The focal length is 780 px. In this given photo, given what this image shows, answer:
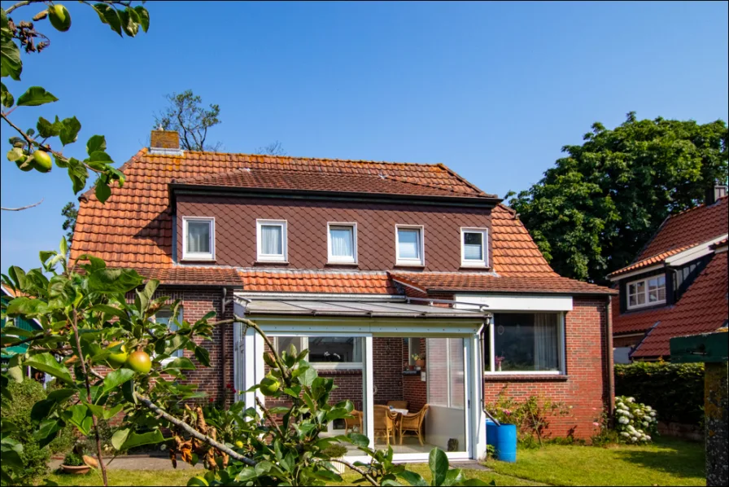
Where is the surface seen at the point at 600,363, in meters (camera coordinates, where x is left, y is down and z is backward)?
(-5.50, 2.79, -18.09)

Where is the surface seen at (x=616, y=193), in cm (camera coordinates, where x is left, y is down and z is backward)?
(-992, -197, -3061)

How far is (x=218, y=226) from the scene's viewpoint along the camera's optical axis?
1773 centimetres

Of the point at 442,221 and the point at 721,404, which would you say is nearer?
the point at 721,404

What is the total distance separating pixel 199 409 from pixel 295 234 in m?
15.9

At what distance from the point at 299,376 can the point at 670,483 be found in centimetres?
1185

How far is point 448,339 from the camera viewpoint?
52.9 feet

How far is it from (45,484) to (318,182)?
17.7 m

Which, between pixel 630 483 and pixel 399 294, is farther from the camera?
pixel 399 294

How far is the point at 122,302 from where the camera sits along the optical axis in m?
2.10

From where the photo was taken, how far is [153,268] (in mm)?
17188

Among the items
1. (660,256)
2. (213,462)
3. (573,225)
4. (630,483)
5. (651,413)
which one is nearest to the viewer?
(213,462)

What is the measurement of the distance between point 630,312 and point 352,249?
10.8 m

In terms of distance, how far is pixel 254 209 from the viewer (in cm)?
1814

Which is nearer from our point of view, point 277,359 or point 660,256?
point 277,359

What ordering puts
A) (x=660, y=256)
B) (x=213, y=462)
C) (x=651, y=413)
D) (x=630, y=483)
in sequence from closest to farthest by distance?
(x=213, y=462)
(x=630, y=483)
(x=651, y=413)
(x=660, y=256)

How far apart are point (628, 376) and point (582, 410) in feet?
8.67

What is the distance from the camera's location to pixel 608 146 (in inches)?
1261

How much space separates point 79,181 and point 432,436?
51.0 ft

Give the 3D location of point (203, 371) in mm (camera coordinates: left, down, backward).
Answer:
(3296, 2628, -15938)

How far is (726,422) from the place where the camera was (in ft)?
8.94

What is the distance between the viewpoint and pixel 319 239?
1845cm

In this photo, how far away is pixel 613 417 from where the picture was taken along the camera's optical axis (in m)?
17.9
